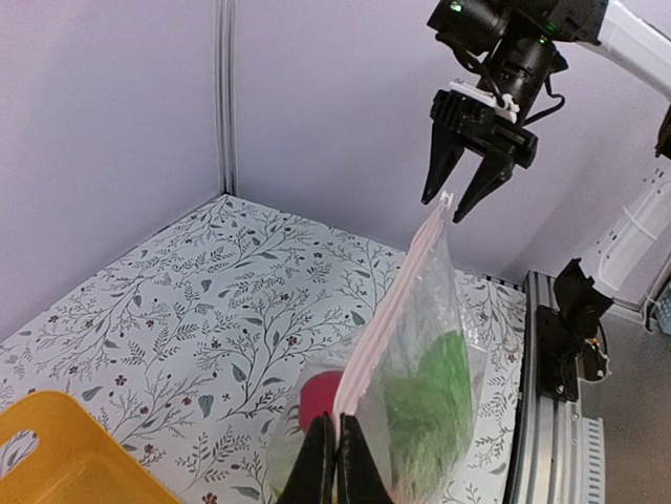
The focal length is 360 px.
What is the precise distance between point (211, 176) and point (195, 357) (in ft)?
1.65

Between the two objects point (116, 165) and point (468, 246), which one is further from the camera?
point (468, 246)

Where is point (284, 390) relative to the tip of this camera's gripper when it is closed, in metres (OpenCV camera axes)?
(-0.059, 0.123, 0.320)

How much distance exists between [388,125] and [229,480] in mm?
618

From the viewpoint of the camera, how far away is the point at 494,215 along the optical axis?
2.097 ft

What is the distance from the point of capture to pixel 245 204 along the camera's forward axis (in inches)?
31.39

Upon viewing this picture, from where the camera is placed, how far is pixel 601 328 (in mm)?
506

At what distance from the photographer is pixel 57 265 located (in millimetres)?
484

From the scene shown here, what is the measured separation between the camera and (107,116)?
0.50 m

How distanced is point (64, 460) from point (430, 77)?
77.0 cm

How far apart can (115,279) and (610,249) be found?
762mm

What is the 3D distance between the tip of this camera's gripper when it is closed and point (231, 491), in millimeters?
304

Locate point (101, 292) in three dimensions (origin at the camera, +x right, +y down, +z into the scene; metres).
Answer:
(-0.391, 0.075, 0.515)

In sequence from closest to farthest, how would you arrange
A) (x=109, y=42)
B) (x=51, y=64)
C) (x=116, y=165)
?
(x=51, y=64) → (x=109, y=42) → (x=116, y=165)

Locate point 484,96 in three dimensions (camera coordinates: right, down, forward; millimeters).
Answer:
(105, -105, 217)

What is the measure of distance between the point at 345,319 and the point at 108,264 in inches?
18.12

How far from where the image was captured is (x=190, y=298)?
53.0cm

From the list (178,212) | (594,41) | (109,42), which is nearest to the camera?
(594,41)

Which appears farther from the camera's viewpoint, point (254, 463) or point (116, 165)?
point (116, 165)

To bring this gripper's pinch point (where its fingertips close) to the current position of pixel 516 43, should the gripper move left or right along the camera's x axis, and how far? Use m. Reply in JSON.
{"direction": "right", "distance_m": 0.169}

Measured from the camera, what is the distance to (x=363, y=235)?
2.568 feet

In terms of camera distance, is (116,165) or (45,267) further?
(116,165)

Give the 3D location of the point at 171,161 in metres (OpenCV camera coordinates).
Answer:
(-0.335, -0.180, 0.678)

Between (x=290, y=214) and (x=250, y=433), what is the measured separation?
495 mm

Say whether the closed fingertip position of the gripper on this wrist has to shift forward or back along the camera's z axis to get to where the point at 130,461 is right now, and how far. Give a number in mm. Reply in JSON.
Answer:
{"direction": "forward", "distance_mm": 127}

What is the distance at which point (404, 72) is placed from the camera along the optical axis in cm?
58.4

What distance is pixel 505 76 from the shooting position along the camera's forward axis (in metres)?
0.27
